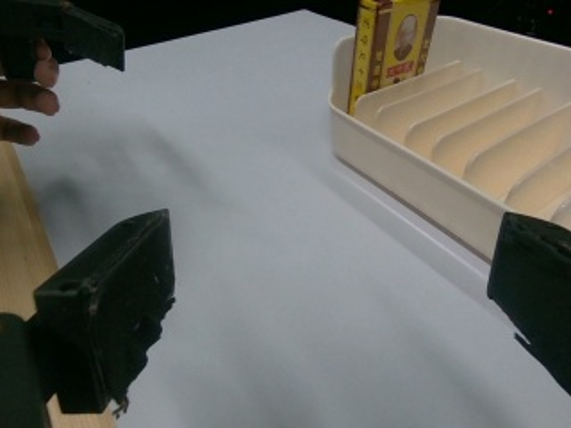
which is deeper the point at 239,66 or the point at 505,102 The point at 239,66
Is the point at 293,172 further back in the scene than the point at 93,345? Yes
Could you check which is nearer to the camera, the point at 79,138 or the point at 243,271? The point at 243,271
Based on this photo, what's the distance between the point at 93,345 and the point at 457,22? Approximately 374 mm
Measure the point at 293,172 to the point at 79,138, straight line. Approximately 218 mm
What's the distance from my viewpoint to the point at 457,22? Approximately 331 mm
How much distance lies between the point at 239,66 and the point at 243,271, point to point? Approximately 341 mm
